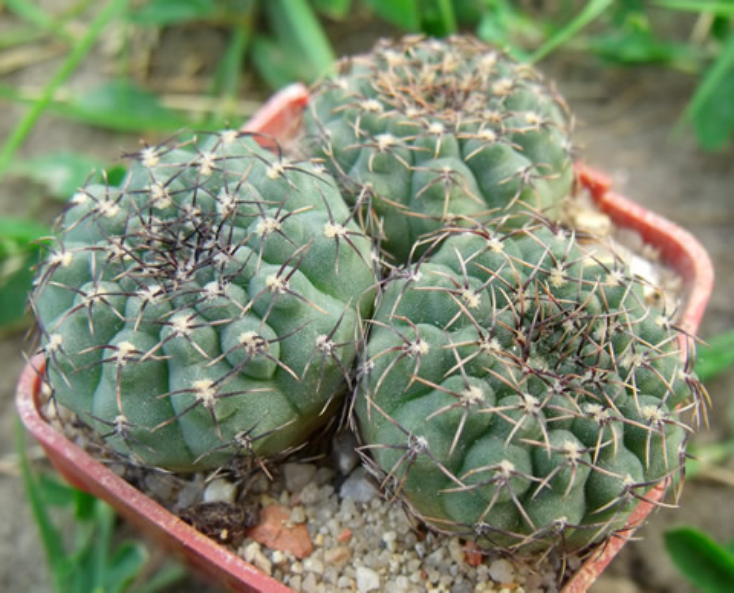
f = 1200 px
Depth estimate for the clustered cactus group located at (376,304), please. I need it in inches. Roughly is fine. 5 in
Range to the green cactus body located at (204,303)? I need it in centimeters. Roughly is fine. 12 cm
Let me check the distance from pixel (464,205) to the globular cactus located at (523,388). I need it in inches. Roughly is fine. 1 in
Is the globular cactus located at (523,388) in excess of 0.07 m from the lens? yes
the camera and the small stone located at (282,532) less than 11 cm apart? no
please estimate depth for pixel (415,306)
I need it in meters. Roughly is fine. 0.13 m
